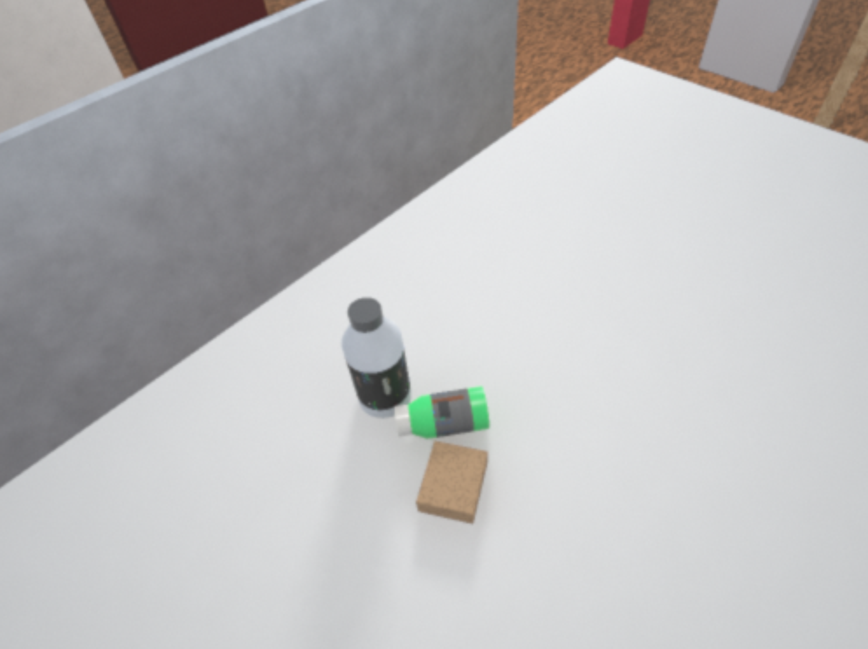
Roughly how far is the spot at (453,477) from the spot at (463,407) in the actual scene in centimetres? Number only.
6.6
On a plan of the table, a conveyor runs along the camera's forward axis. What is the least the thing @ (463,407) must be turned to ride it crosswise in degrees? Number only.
8
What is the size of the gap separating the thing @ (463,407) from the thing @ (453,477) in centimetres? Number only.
0.6
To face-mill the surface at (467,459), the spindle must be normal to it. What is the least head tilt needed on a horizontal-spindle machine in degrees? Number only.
90
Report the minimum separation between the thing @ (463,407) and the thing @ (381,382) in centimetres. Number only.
0.6
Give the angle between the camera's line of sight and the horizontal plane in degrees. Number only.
50
